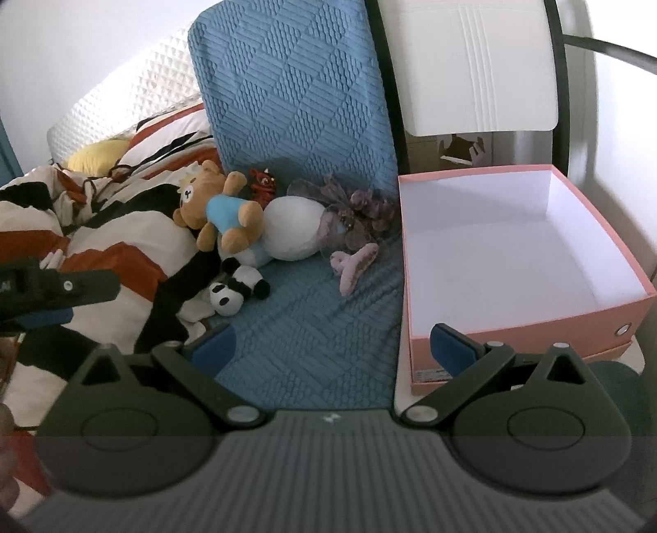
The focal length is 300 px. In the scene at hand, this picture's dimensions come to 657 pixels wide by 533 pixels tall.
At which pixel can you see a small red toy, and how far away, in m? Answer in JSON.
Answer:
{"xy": [263, 187], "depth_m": 0.506}

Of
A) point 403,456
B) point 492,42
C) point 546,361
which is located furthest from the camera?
point 492,42

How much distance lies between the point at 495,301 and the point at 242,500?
388 mm

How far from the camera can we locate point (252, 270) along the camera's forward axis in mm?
460

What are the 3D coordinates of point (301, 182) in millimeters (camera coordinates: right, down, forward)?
(-50, -134, 519)

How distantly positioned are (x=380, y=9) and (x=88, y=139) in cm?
125.9

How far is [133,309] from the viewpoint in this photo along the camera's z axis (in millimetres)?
364

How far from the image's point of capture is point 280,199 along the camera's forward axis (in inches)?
19.67

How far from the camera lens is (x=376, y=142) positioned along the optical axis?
45.6cm

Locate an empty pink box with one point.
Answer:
(513, 324)

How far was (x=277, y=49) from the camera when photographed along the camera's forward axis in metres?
0.39

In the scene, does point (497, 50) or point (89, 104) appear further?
point (89, 104)

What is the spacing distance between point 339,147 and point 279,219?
156 millimetres

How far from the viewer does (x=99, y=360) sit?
66mm

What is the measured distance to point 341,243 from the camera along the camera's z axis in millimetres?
505

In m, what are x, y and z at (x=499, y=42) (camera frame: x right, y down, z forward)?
(0.295, -0.379, 0.365)

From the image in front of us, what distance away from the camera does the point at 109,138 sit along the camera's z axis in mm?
933

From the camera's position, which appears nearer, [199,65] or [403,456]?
[403,456]

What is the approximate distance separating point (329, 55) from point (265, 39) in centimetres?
10.7
